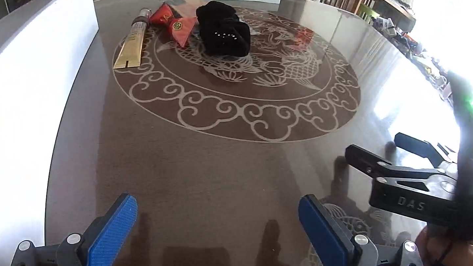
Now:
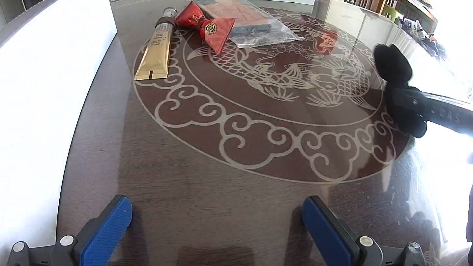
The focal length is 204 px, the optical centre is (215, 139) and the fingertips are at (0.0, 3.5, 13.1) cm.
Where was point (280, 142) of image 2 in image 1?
[226, 111]
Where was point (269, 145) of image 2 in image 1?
[216, 113]
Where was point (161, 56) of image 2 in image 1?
[135, 49]
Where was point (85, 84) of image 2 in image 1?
[71, 74]
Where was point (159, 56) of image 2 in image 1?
[134, 49]
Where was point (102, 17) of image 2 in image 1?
[87, 18]
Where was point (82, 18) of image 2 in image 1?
[70, 19]
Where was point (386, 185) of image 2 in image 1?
[325, 148]
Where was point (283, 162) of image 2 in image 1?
[227, 125]
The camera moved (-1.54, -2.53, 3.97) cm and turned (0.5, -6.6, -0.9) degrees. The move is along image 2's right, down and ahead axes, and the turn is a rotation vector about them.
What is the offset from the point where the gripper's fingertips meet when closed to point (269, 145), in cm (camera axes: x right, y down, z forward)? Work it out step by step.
In image 1: (216, 113)
Lens distortion: small
With the camera's turn undone = (216, 113) rotated by (-0.5, 6.6, 0.9) degrees = (240, 115)
Shift in y = 115 - 145 = -30 px
Pixels from centre = 115 - 139 = -24 px
Depth = (focal length * move down - pixels from centre * move ahead) / shift = (204 * (-2.53) - (-24) * 3.97) / (-30) = (-516.12 - (-95.28)) / (-30) = -420.84 / (-30) = 14.0 cm
Right of the camera = (x - centre x) * depth / focal length = (269 - 215) * 14.0 / 204 = 3.7 cm
Down from the camera = (y - centre y) * depth / focal length = (145 - 139) * 14.0 / 204 = 0.4 cm
Offset = (right, down, depth) - fingertips = (3.7, 0.4, 14.0) - (0.0, 3.5, 13.1) = (3.7, -3.1, 0.9) cm
Is that point where the fingertips would close? no
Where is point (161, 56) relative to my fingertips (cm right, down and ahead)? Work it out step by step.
In image 1: (135, 49)
Lens distortion: too large to triangulate
Depth: about 19.0 cm
Right of the camera: about -5.6 cm
Down from the camera: about -8.5 cm
Offset = (right, down, depth) - fingertips = (-5.6, -8.5, 19.0) - (0.0, 3.5, 13.1) = (-5.6, -12.0, 5.9) cm
Is that point where the fingertips would close? no
